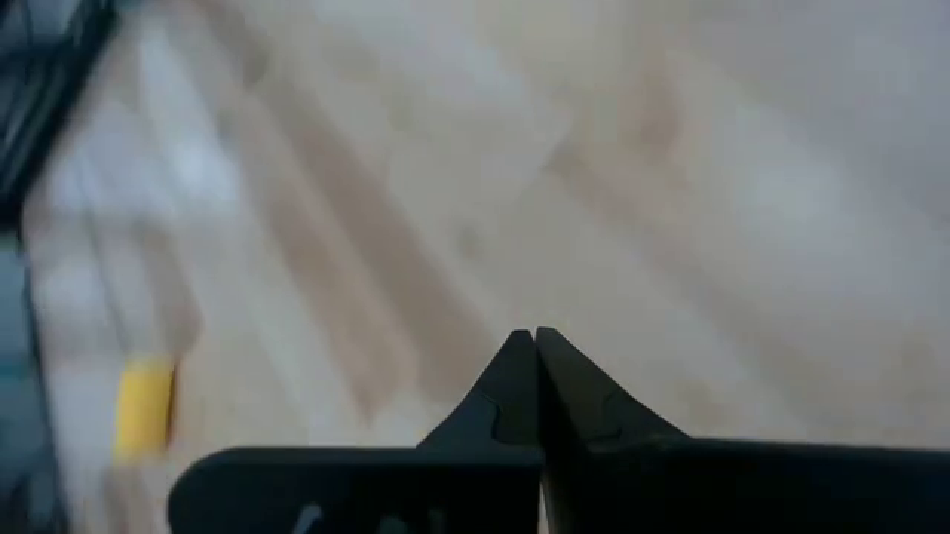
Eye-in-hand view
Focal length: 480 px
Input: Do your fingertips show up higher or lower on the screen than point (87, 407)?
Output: higher
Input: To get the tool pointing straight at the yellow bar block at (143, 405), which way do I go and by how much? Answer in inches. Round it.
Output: left 10, down 6
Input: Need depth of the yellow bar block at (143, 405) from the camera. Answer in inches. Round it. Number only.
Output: 13
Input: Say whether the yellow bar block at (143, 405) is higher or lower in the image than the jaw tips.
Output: lower
